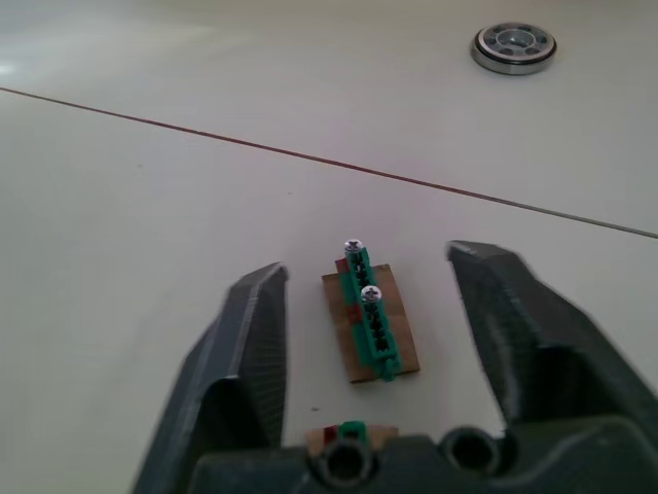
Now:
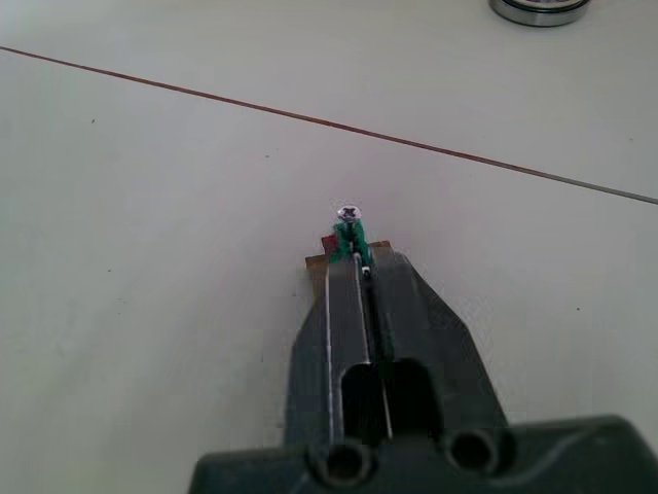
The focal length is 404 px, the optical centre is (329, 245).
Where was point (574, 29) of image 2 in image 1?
[544, 76]
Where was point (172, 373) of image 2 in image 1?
hidden
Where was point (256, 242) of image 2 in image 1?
[280, 266]
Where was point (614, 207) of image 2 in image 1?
[577, 232]
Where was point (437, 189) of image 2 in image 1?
[429, 219]
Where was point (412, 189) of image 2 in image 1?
[409, 220]
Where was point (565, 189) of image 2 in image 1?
[537, 218]
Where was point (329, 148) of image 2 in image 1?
[337, 185]
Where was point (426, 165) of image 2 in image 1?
[419, 198]
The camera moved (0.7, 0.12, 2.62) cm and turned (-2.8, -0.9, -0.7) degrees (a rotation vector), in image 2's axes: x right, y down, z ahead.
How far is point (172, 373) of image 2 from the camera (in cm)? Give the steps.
Match in image 1: hidden, so can't triangulate
Depth by eye ≈ 10.9 cm
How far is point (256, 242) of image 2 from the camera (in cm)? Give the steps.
Match in image 1: (280, 266)
Lens distortion: small
With the camera's turn undone = (280, 266) rotated by (2.8, 0.9, 0.7) degrees = (286, 246)
Parallax in x = 286 - 256 = 30 px
Pixels from centre = 286 - 329 = -43 px
Depth = (focal length × move right - pixels from centre × move ahead) / parallax = (404 × 0.7 - (-43) × 2.62) / 30 = (282.8 - (-112.66)) / 30 = 395.46 / 30 = 13.2 cm
